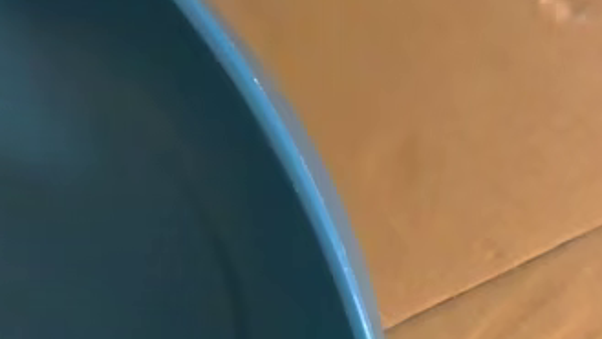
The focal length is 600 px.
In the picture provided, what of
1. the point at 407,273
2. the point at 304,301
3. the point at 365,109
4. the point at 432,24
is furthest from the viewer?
the point at 407,273

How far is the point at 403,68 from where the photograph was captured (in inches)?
11.41

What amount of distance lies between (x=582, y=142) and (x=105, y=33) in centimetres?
22.4

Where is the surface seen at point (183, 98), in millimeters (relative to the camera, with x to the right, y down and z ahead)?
(-23, -14, 121)

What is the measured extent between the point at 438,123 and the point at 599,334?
148 mm

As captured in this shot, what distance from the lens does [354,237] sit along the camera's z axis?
0.35m

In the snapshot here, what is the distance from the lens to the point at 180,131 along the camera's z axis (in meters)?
0.12

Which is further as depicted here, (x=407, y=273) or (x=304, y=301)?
(x=407, y=273)

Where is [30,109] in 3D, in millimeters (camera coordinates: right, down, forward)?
(-56, -13, 132)

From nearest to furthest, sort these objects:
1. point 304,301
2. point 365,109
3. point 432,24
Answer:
1. point 304,301
2. point 432,24
3. point 365,109

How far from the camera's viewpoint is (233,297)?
0.13m

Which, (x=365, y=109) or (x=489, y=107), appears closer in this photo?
(x=489, y=107)

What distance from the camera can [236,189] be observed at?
4.79 inches

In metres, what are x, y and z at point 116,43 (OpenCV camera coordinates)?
(-0.036, -0.025, 0.123)

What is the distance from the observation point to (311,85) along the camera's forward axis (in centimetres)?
31.6

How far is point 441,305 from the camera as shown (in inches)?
13.49

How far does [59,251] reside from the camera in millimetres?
137

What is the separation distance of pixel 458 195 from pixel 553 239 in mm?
54

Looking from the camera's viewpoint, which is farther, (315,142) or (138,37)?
(315,142)

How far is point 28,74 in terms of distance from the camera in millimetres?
130

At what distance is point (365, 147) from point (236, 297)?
20.2cm

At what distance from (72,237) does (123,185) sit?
18mm

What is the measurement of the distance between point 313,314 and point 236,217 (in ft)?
0.08
